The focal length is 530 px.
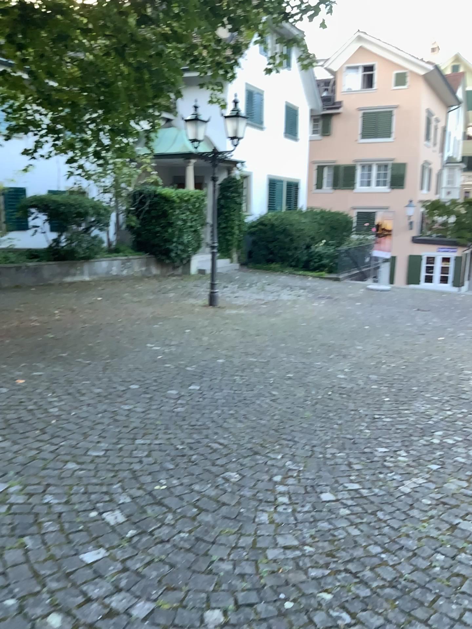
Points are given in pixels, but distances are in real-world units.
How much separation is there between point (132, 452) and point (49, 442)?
1.80 feet

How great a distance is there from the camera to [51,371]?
16.0 ft

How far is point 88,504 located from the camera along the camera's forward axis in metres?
2.60

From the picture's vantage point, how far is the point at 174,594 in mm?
1999

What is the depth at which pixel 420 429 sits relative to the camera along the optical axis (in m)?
3.96

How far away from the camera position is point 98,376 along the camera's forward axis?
486 centimetres

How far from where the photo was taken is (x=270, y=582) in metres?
2.09

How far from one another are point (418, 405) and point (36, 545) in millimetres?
3366

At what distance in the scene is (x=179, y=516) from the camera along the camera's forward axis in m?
2.55

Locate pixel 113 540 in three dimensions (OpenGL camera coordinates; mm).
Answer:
(-536, -1024, -2312)

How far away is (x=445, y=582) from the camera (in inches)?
84.4

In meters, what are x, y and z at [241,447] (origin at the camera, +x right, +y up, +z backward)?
(0.04, -0.92, -3.47)

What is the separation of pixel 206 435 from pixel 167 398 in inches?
33.6

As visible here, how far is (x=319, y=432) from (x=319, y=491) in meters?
0.98

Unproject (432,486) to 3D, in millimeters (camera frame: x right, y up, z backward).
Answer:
(1129, -1022, -3006)

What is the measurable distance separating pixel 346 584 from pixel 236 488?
0.90 m

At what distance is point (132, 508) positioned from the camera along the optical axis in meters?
2.59
